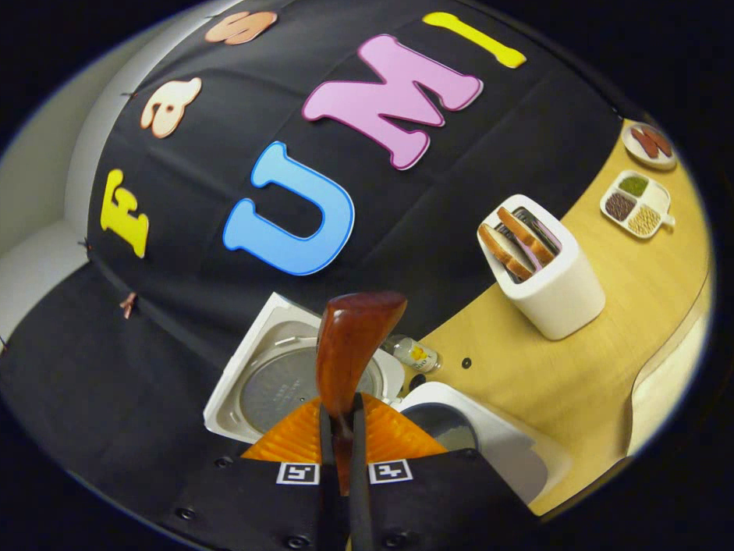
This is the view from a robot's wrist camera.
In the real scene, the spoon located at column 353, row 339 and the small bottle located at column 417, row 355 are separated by 45.6 cm, point to point.
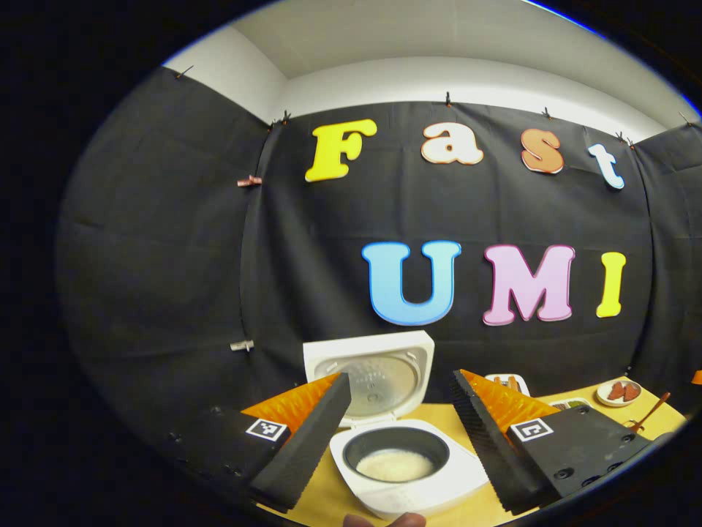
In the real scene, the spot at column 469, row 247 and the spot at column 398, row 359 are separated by 49.6 cm, point to point.
